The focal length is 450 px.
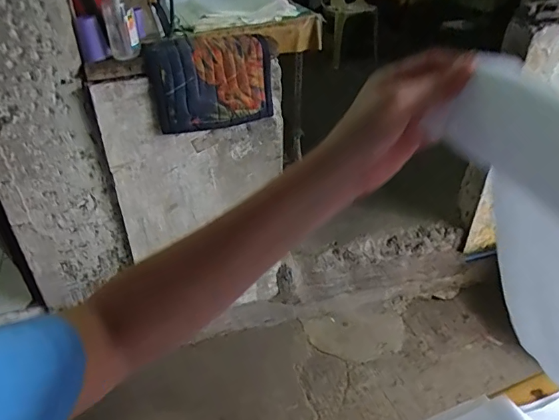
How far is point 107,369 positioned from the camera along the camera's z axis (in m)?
0.321

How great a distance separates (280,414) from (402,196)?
112.4cm

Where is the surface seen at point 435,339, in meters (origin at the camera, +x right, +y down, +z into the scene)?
(0.612, 0.508, 1.784)

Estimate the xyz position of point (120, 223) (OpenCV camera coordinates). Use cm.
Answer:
(-51.1, 4.4, 140.5)

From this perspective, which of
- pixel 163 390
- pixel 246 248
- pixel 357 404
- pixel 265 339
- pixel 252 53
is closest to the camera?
pixel 246 248

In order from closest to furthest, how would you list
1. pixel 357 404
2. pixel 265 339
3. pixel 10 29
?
pixel 10 29 → pixel 357 404 → pixel 265 339

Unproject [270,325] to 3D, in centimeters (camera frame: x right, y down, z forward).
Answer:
(-3.8, 45.3, 175.0)

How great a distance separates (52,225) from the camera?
130.5 cm

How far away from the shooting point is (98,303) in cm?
32.4

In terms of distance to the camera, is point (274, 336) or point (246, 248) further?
point (274, 336)

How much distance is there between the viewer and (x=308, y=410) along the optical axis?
1.476 metres

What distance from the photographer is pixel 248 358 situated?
159.9 centimetres

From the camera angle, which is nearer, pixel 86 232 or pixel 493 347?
pixel 86 232

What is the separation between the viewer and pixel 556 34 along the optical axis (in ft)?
5.008

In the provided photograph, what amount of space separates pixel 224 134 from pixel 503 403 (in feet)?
3.082

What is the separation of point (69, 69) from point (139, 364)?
98.2 cm

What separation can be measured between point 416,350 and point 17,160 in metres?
1.507

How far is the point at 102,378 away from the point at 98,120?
0.936 m

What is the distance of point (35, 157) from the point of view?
117.7 cm

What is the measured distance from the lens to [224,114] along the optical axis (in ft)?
4.026

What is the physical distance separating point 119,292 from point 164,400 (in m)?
1.161

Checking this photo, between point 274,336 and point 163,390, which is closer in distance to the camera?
point 163,390

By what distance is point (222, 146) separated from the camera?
1326 millimetres
